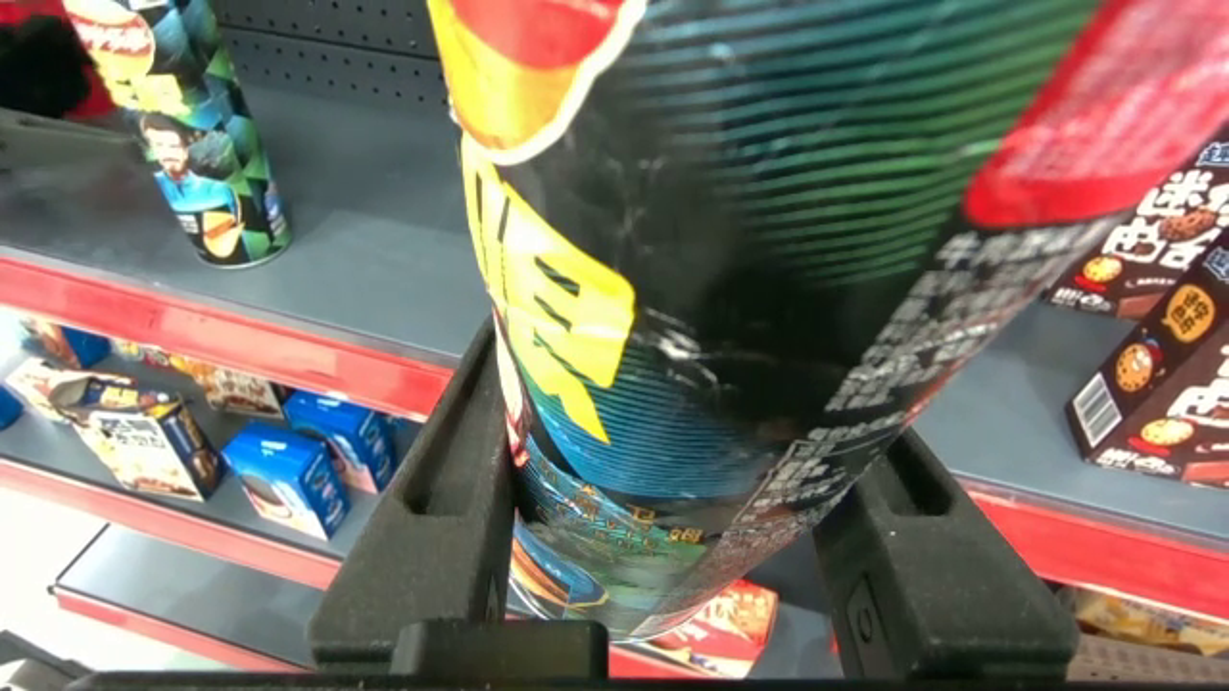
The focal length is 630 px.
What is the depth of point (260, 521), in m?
0.717
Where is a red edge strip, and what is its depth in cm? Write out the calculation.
Pixel: (181, 319)
Endpoints: (214, 361), (226, 314)
Size in the image = √((226 - 214)² + (361 - 314)²) = 49 px
Actual size ≈ 3.4 cm
Depth = focal length · actual size / size in the image = 630 · 3.4 / 49 = 43.7 cm
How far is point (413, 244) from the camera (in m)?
0.489
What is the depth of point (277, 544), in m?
0.703
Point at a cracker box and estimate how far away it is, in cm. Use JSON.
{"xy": [279, 463], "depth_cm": 64.9}
